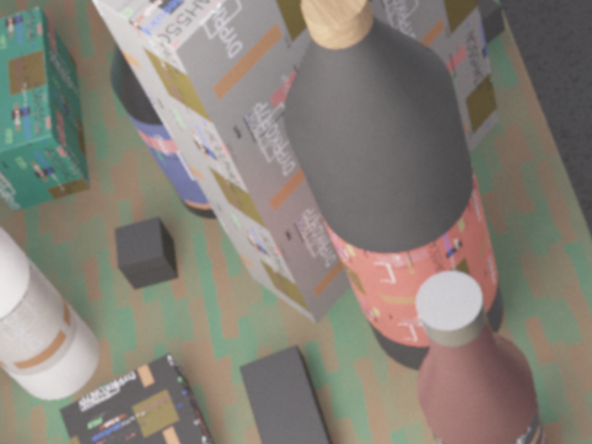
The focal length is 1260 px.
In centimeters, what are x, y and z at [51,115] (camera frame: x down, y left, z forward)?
(-7.6, 17.5, 90.6)

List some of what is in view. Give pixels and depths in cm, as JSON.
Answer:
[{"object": "box", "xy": [289, 417], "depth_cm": 78.8}, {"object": "bottle", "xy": [481, 404], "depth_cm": 61.3}]

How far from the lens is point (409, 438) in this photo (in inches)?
30.88

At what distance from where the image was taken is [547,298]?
2.661ft

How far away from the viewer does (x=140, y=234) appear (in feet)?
2.88

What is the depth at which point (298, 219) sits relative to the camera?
2.488 feet

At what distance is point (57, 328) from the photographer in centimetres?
81.5

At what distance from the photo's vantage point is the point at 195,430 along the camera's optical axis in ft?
2.60

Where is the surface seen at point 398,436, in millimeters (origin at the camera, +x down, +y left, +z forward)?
(135, -64, 787)

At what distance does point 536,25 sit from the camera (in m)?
1.85

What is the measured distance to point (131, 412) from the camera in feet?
2.66
